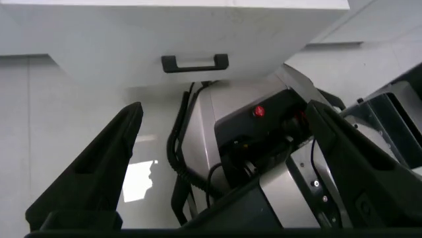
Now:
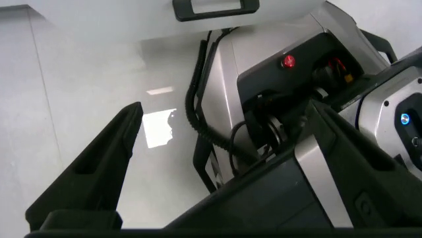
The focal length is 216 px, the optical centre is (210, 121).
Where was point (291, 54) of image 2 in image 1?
[261, 105]
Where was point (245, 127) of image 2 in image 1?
[221, 168]
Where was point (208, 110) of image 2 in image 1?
[188, 153]
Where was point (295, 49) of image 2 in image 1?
[265, 101]
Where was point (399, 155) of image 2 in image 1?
hidden
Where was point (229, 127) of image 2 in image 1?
[207, 168]
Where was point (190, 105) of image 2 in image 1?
[171, 148]
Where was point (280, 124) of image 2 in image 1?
[254, 168]
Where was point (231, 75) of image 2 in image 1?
[209, 121]
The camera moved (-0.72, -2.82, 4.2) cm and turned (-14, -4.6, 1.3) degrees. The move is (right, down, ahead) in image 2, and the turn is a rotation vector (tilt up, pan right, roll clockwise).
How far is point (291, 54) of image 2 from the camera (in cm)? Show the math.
Same point in image 1: (261, 105)
Lens distortion: small
With the camera's turn undone = (261, 105) rotated by (14, 4.6, -1.3) degrees = (282, 47)
Parallax in x = 282 - 291 = -9 px, too small to triangulate
Depth ≈ 48.0 cm
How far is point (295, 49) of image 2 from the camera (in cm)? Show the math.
Same point in image 1: (265, 101)
Lens distortion: small
With the camera's turn undone = (265, 101) rotated by (14, 4.6, -1.3) degrees = (287, 43)
Parallax in x = 287 - 295 = -8 px, too small to triangulate
Depth ≈ 48.1 cm
